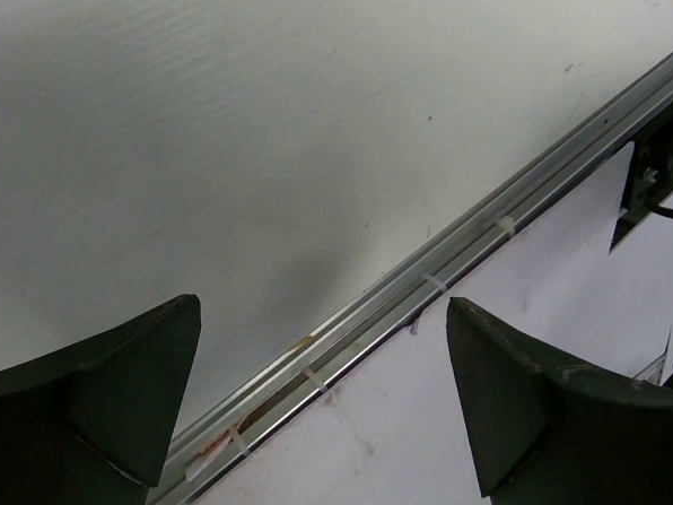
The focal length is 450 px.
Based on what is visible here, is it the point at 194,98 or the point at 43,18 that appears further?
the point at 194,98

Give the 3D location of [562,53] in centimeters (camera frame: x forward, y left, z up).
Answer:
(25.2, -13.0, 11.4)

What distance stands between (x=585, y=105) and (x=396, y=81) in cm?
16.4

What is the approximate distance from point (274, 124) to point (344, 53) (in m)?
0.041

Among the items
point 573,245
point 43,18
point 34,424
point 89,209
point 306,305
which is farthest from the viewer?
point 573,245

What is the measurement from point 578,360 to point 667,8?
323mm

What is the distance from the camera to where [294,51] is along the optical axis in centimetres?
16.5

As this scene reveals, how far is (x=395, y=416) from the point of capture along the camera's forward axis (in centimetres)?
30.3

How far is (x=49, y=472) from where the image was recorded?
74 mm

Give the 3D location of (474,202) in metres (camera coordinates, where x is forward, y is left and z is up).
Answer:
(0.263, -0.082, 0.029)

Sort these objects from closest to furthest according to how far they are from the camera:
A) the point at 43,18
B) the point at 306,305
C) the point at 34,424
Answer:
the point at 34,424, the point at 43,18, the point at 306,305

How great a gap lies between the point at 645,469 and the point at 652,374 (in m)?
0.822

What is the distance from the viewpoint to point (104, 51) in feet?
0.436

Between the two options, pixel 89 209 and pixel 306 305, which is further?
pixel 306 305

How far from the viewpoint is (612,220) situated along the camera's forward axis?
373 millimetres

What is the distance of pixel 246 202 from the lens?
18.0 centimetres

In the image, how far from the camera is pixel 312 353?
9.40 inches

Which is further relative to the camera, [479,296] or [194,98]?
[479,296]

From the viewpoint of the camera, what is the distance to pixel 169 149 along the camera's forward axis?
0.155 meters

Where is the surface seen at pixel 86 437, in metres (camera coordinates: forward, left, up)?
(0.085, 0.049, -0.036)

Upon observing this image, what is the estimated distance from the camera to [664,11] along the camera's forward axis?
11.52 inches

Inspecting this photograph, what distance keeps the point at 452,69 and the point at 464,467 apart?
360 millimetres

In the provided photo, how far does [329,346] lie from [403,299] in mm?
53
